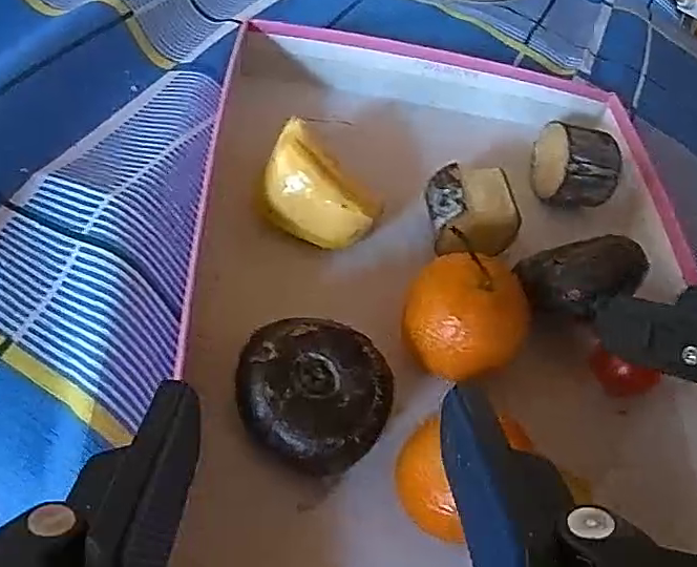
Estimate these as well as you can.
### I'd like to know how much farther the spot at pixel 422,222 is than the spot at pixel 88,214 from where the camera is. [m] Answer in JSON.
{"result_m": 0.044}

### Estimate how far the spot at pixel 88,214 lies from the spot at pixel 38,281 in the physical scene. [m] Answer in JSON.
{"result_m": 0.029}

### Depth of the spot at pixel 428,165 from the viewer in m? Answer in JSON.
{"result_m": 0.274}

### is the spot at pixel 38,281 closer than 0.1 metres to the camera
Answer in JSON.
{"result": false}

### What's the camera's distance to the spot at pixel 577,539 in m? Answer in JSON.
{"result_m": 0.076}

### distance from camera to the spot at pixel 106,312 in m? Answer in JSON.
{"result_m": 0.184}

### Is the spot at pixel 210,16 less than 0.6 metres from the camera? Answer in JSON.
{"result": true}

